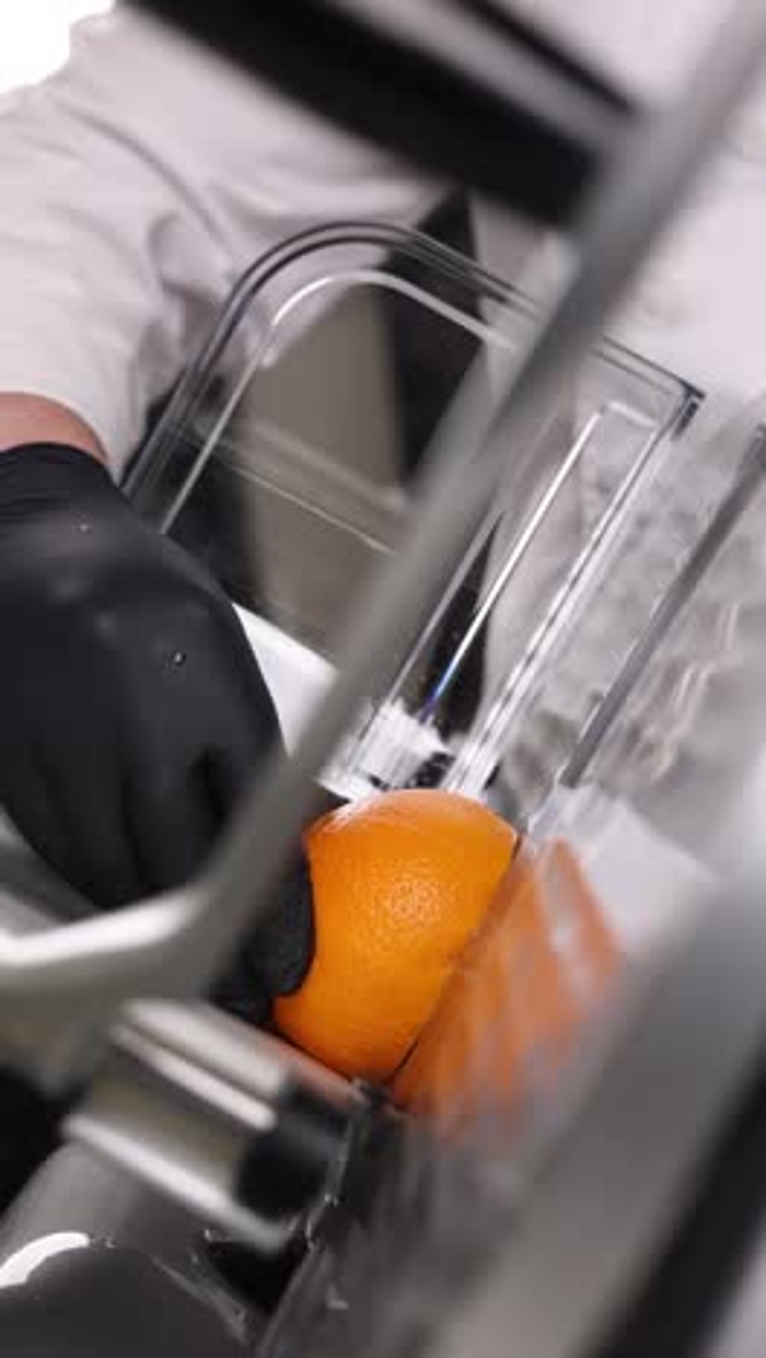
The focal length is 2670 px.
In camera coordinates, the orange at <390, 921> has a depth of 68.6 cm.
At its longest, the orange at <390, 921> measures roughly 7.6 cm.
